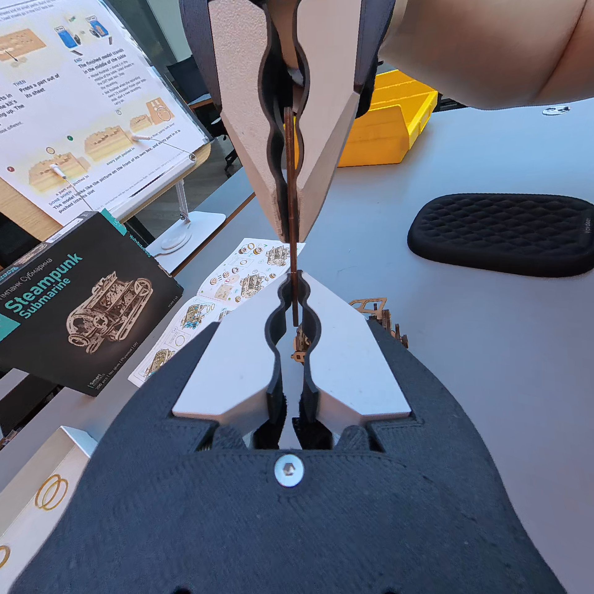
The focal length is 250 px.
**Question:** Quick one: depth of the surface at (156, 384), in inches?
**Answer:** 2.8 in.

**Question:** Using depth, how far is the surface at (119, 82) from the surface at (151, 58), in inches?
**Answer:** Just about 3.1 in.

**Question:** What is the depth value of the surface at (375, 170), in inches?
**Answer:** It's 19.8 in away.

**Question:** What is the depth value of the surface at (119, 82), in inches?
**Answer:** 15.8 in or so.

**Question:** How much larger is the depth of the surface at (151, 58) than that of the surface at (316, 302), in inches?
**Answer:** The surface at (151, 58) is 12.7 in farther back.

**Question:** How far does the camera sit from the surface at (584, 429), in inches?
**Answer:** 7.1 in, roughly.

